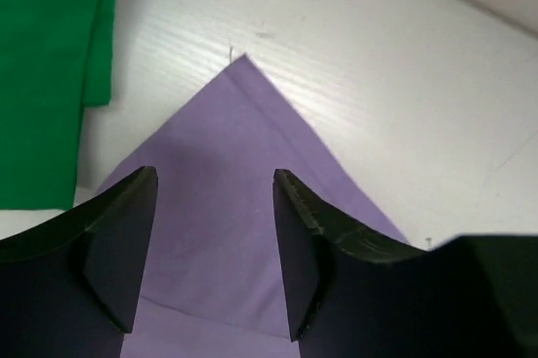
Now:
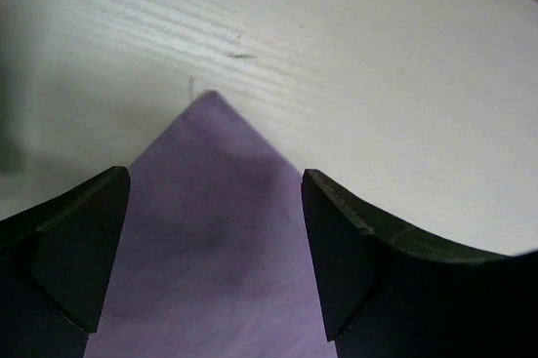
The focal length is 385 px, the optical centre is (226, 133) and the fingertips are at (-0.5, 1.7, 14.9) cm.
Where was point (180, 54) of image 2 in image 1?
[225, 32]
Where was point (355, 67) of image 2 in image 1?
[338, 47]
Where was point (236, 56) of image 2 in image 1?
[260, 34]
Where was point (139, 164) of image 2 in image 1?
[193, 101]
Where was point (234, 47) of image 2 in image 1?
[259, 29]
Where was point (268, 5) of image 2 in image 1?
[282, 4]
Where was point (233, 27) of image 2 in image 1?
[259, 17]
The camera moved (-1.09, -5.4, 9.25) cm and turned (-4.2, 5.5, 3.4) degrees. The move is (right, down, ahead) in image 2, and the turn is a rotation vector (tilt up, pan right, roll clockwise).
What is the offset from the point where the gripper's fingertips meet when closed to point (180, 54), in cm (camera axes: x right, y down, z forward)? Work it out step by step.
In image 1: (225, 32)
Lens distortion: small
With the camera's turn undone = (225, 32) rotated by (4.2, -5.5, -3.4) degrees = (180, 2)
Parallax in y = 2 - 54 = -52 px
Pixels from centre = 2 - 133 = -131 px
Depth = (focal length * move down - pixels from centre * move ahead) / parallax = (385 * (-5.4) - (-131) * 9.25) / (-52) = (-2079 - (-1211.75)) / (-52) = -867.25 / (-52) = 16.7 cm
Right of the camera = (x - centre x) * depth / focal length = (180 - 226) * 16.7 / 385 = -2.0 cm
Down from the camera = (y - centre y) * depth / focal length = (54 - 133) * 16.7 / 385 = -3.4 cm
Offset = (right, down, depth) - fingertips = (-2.0, -3.4, 16.7) - (-0.5, 1.7, 14.9) = (-1.5, -5.1, 1.8) cm
Would the fingertips close on that exact spot? no
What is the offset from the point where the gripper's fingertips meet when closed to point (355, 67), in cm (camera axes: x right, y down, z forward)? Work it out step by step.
In image 1: (338, 47)
Lens distortion: small
With the camera's turn undone = (338, 47) rotated by (4.2, -5.5, -3.4) degrees = (295, 14)
Parallax in x = 295 - 355 = -60 px
Pixels from centre = 295 - 226 = 69 px
Depth = (focal length * move right - pixels from centre * move ahead) / parallax = (385 * (-1.09) - 69 * 9.25) / (-60) = (-419.65 - 638.25) / (-60) = -1057.9 / (-60) = 17.6 cm
Right of the camera = (x - centre x) * depth / focal length = (355 - 226) * 17.6 / 385 = 5.9 cm
Down from the camera = (y - centre y) * depth / focal length = (67 - 133) * 17.6 / 385 = -3.0 cm
Offset = (right, down, depth) - fingertips = (5.9, -3.0, 17.6) - (-0.5, 1.7, 14.9) = (6.4, -4.7, 2.7) cm
Would the fingertips close on that exact spot? no
